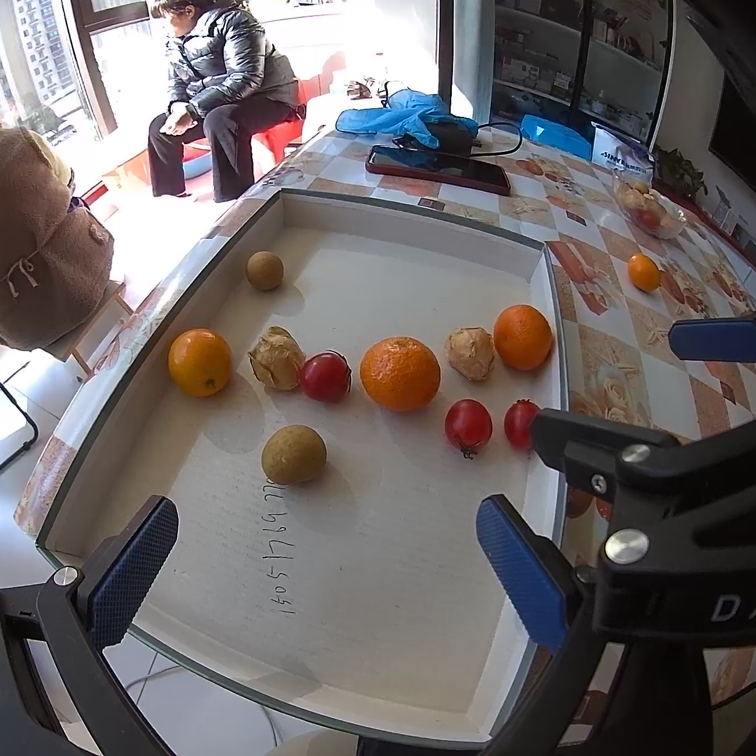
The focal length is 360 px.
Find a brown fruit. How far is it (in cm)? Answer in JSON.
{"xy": [293, 454], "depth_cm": 14.4}
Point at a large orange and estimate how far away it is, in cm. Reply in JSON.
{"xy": [399, 374], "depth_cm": 15.1}
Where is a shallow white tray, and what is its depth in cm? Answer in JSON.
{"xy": [411, 233], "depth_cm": 24.1}
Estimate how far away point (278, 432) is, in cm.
14.9
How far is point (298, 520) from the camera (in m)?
0.150
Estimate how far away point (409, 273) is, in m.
0.232
